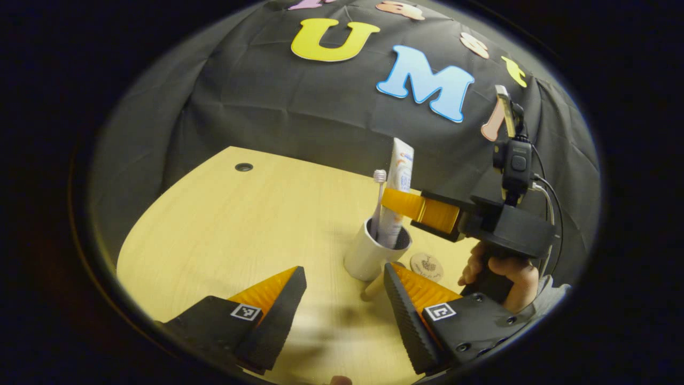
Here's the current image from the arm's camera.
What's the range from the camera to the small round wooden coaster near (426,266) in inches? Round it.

approx. 13 inches

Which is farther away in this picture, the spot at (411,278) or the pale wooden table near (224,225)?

the pale wooden table near (224,225)

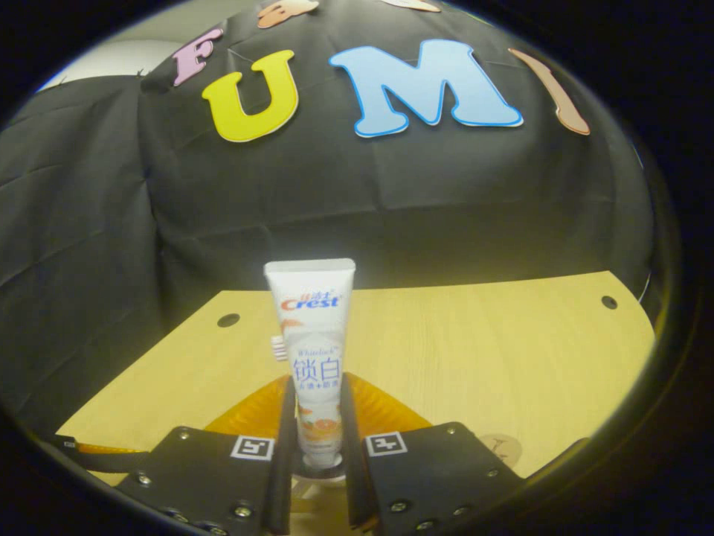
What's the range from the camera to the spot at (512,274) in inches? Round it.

approx. 18 inches

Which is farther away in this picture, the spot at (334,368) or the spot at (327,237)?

the spot at (327,237)

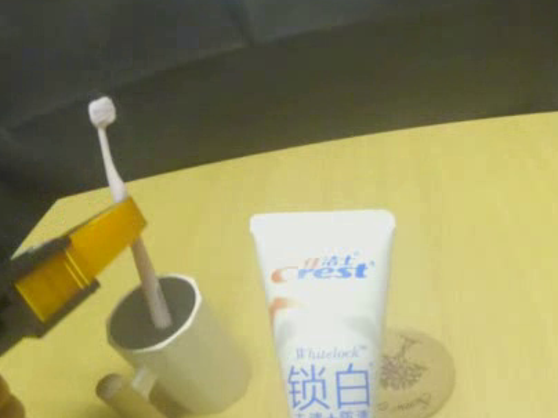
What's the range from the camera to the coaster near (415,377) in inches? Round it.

approx. 12 inches

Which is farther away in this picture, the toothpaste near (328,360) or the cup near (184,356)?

the cup

